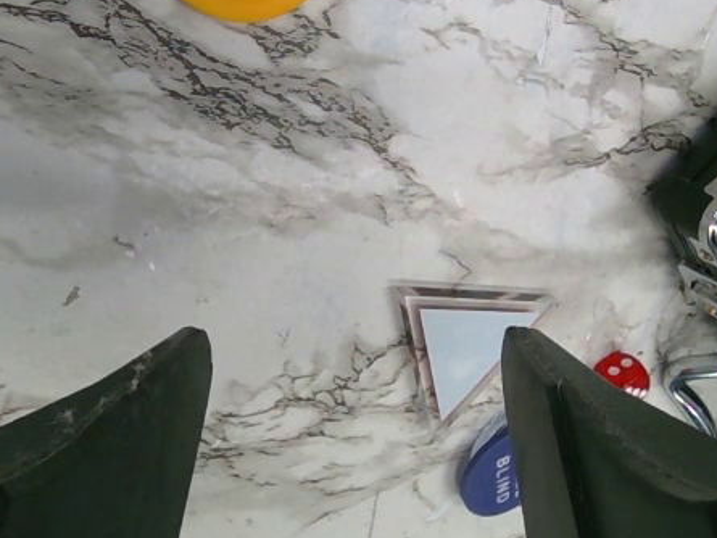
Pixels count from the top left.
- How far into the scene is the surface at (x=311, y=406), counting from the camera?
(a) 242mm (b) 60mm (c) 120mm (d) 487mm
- (a) 242mm
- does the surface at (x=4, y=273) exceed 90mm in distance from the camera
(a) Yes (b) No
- (a) Yes
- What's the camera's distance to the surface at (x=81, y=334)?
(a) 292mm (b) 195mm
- (b) 195mm
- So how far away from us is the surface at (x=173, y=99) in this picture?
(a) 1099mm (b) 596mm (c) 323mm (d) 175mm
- (d) 175mm
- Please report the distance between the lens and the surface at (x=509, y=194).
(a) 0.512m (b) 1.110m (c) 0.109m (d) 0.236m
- (d) 0.236m
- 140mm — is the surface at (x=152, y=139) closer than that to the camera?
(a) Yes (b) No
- (b) No
